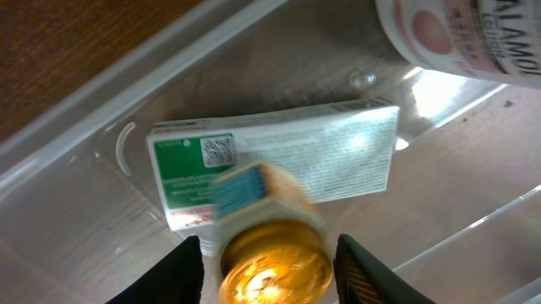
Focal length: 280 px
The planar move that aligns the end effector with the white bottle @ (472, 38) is 7 centimetres right and 7 centimetres up.
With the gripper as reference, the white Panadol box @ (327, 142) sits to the right.
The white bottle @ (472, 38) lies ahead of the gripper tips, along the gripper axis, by 3 centimetres.
